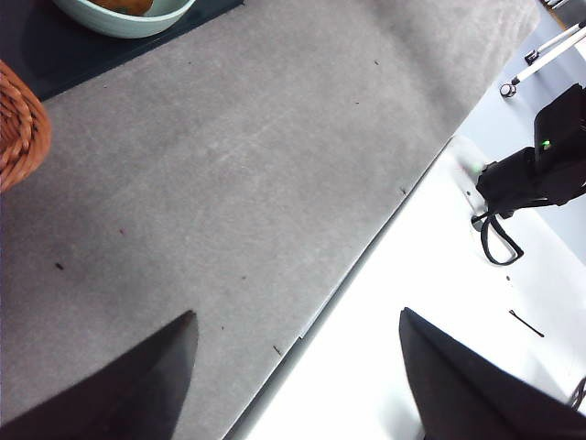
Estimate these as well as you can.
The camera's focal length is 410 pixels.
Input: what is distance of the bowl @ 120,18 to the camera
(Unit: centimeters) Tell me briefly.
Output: The bowl @ 120,18 lies at roughly 28.5 centimeters from the camera.
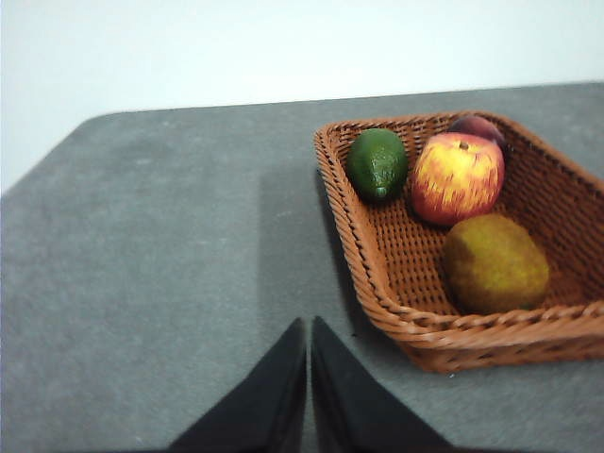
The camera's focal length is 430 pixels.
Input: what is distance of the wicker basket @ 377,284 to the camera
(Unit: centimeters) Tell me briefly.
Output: The wicker basket @ 377,284 lies at roughly 22.1 centimeters from the camera.
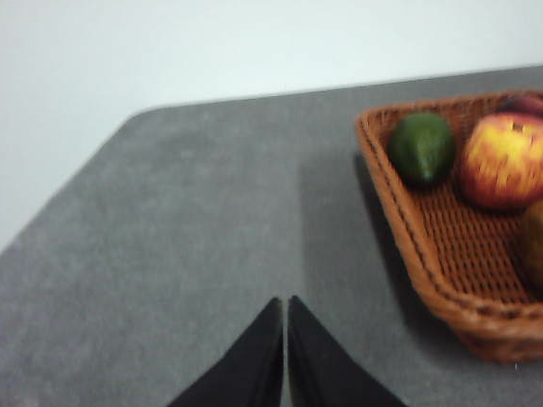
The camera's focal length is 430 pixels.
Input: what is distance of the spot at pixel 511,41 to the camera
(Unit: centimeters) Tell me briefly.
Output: The spot at pixel 511,41 lies at roughly 66.4 centimeters from the camera.
